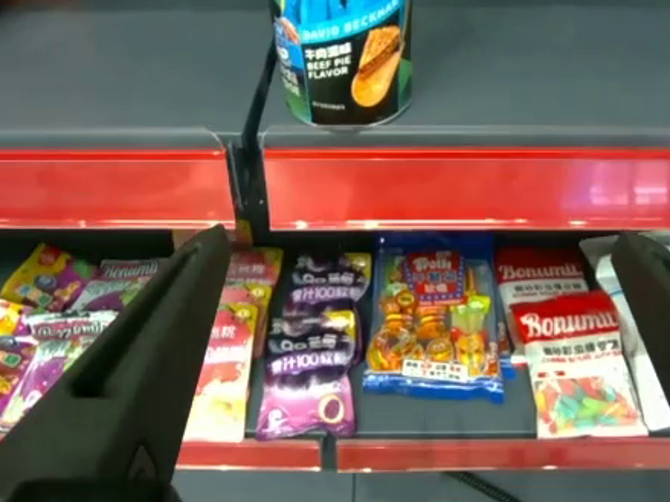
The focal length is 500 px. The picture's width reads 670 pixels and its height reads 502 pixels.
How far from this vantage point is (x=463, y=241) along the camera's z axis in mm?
676

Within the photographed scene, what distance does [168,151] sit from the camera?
25.1cm

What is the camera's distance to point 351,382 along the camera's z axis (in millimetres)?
585

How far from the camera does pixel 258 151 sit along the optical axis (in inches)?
10.39

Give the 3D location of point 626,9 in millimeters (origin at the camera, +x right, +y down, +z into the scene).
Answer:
(189, -157, 310)

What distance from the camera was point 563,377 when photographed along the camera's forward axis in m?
0.547

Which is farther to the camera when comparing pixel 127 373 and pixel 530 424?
pixel 530 424

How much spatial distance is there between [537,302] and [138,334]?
587 mm

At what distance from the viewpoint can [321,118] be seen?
241 millimetres

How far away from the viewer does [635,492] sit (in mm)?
836

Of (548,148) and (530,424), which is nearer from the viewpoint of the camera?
(548,148)

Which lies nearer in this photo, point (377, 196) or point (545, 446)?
point (377, 196)

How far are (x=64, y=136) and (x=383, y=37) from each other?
0.539 ft

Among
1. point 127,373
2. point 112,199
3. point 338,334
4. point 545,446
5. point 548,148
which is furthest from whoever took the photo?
point 338,334

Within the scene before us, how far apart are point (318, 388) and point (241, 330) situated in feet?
0.384

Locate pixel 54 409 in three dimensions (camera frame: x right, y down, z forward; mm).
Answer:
(-43, 25, 81)

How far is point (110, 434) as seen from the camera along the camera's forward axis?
0.076m

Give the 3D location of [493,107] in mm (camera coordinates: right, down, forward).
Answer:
(80, -72, 246)

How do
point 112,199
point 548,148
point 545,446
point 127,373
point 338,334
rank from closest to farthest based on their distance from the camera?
point 127,373 → point 548,148 → point 112,199 → point 545,446 → point 338,334

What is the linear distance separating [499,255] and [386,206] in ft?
1.599

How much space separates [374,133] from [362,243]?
18.31 inches

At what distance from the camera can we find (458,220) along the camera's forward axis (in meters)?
0.241

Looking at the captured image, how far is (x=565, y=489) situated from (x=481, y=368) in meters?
0.480
